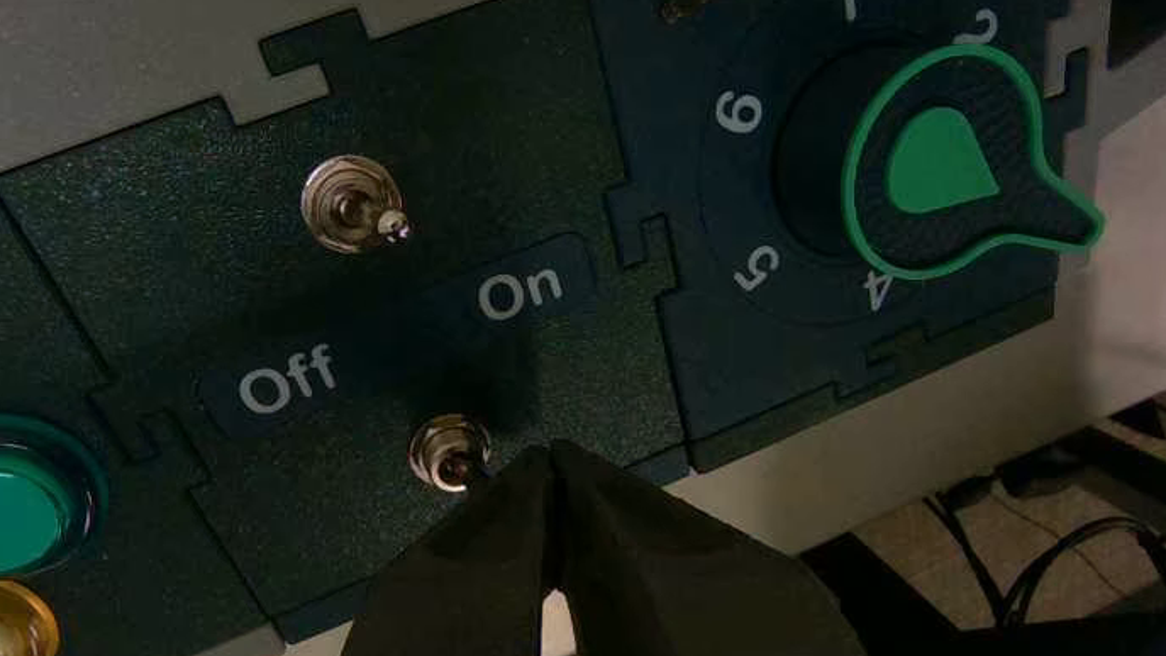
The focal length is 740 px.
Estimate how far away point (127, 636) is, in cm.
14.8
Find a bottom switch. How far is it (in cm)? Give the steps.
Position in the image: (449, 453)
Endpoints: (411, 444), (489, 461)
Size in the image = √((489 − 411)² + (461 − 444)²) = 80 px
True size ≈ 1.6 cm
Depth = focal length × true size ÷ size in the image = 740 × 1.6 ÷ 80 = 14.8 cm
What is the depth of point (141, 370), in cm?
12.8
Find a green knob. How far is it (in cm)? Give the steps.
Position in the image: (955, 165)
Endpoints: (941, 49), (980, 254)
Size in the image = √((980 − 941)² + (254 − 49)²) = 209 px
True size ≈ 3.9 cm
Depth = focal length × true size ÷ size in the image = 740 × 3.9 ÷ 209 = 13.8 cm
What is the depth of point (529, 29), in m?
0.12
